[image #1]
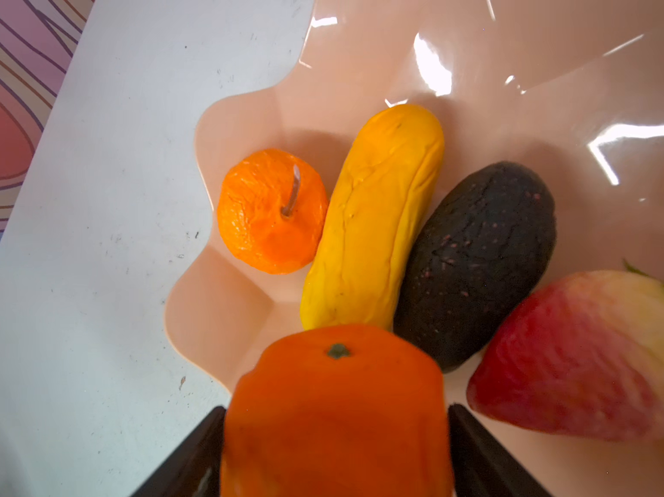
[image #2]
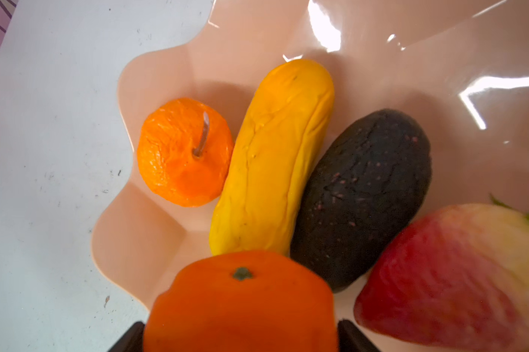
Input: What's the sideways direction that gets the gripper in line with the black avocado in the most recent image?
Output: right
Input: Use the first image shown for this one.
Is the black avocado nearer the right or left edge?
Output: right
